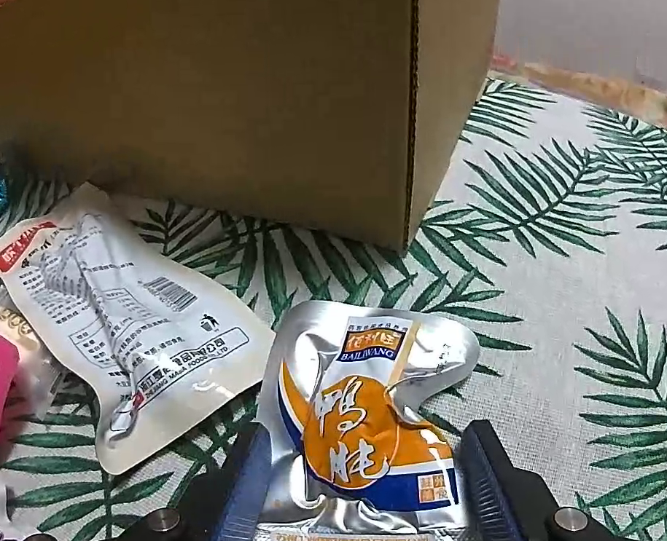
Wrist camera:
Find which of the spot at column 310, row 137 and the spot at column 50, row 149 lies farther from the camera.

the spot at column 50, row 149

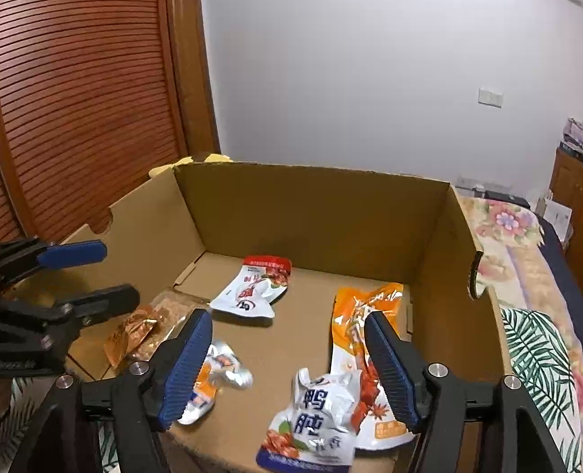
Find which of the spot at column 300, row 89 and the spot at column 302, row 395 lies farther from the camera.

the spot at column 300, row 89

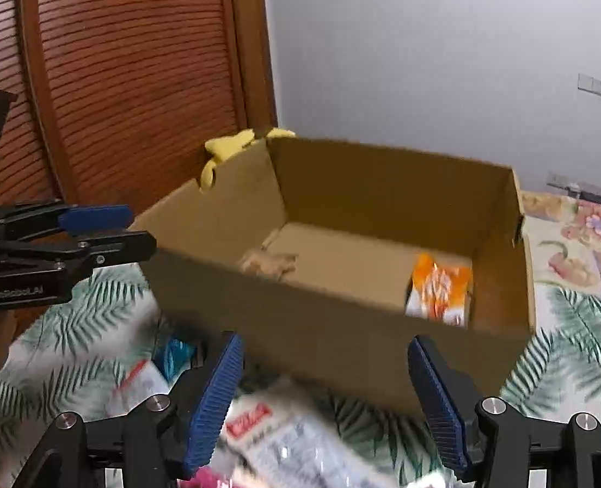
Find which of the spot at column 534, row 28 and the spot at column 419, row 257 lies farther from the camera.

the spot at column 534, row 28

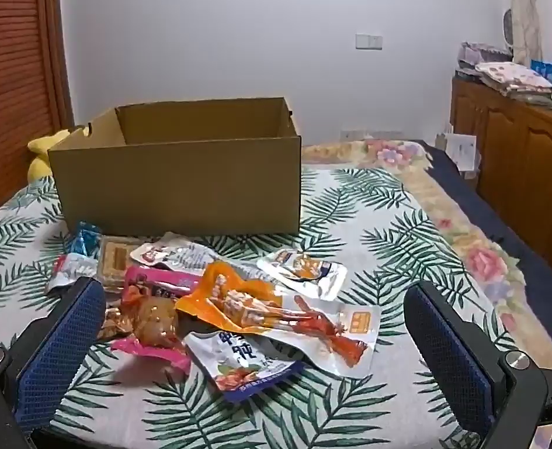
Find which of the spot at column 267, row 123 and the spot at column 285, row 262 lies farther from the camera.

the spot at column 267, row 123

